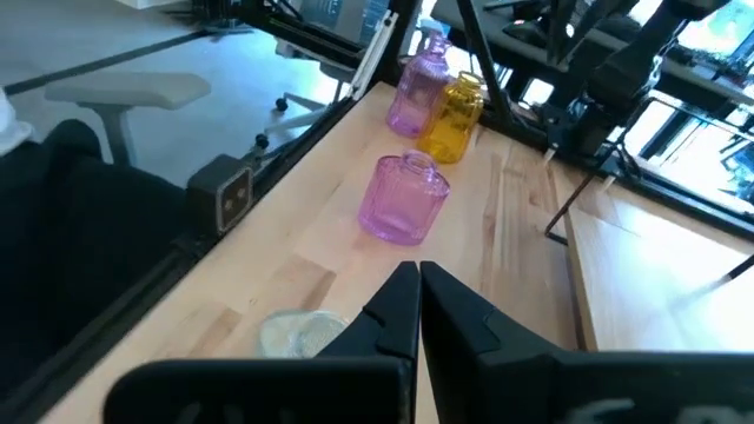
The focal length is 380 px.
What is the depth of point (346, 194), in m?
0.40
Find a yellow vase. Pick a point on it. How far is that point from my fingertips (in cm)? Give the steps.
Where the fingertips would meet: at (420, 278), depth ≈ 10.9 cm
Yellow vase: at (456, 111), depth ≈ 47.9 cm
Ahead = object depth − fingertip depth = 47.9 − 10.9 = 37.0 cm
Right of the fingertips ≈ 8.1 cm
Down from the fingertips ≈ -14.5 cm
Distance = √(ahead² + right² + down²) = √(37.0² + 8.1² + (-14.5)²) = 40.6 cm
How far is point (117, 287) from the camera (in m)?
0.39
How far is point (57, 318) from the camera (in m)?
0.39
